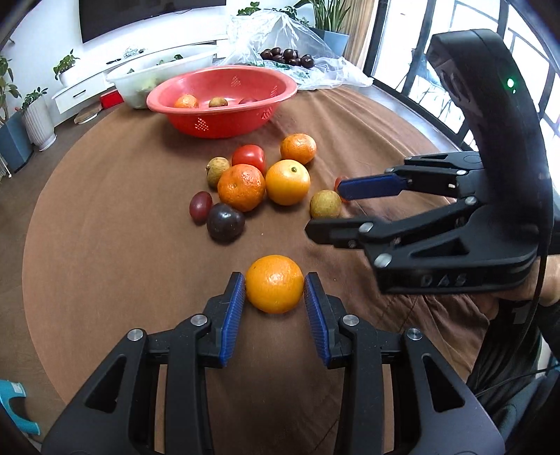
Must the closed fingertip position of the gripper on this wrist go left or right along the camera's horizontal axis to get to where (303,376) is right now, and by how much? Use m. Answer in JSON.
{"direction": "right", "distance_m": 0.019}

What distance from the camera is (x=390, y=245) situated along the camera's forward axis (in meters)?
0.09

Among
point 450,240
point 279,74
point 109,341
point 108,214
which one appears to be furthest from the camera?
point 279,74

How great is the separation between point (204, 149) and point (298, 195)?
0.13m

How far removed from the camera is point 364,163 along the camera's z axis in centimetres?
23.8

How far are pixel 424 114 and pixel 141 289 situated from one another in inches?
101.73

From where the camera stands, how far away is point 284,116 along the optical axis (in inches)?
11.48

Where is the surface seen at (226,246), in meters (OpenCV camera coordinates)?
(-0.036, 0.017, 0.163)

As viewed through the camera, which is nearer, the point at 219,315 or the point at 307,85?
the point at 219,315

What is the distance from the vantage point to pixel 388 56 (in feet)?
5.58

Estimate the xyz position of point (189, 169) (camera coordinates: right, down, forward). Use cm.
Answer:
(-8.8, -5.8, 21.0)

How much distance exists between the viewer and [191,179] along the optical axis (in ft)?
0.66

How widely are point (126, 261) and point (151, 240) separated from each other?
0.03 meters

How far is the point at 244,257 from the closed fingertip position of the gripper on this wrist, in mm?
37

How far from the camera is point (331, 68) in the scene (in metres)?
0.34

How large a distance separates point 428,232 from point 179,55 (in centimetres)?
56.4

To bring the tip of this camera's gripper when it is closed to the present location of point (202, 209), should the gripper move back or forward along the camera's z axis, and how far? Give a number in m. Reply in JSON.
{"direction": "forward", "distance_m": 0.036}

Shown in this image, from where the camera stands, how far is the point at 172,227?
0.553 feet

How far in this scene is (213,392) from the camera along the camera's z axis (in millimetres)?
101

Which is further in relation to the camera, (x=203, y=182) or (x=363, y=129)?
(x=363, y=129)

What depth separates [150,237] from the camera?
0.529 ft

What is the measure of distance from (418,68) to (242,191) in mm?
2685

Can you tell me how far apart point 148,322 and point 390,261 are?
152 mm

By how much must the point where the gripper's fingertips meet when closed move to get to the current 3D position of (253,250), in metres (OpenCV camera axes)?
(-0.015, -0.015, 0.032)

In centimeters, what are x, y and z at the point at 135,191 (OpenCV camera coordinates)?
(-14.2, -3.4, 18.9)

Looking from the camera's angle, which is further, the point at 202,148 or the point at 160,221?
the point at 202,148

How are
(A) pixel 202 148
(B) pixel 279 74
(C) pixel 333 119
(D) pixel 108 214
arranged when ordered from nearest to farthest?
(D) pixel 108 214 < (A) pixel 202 148 < (B) pixel 279 74 < (C) pixel 333 119
